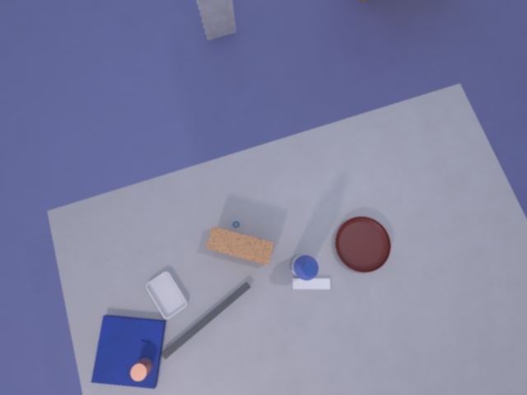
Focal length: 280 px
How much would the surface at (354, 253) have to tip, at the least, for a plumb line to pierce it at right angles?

0 degrees

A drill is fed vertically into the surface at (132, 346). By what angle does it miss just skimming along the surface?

90 degrees

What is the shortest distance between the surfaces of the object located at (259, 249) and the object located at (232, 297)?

2 inches

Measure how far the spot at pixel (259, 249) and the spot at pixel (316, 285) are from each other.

7 inches

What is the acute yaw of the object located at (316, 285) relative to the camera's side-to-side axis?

0 degrees

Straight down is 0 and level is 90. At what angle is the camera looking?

10 degrees

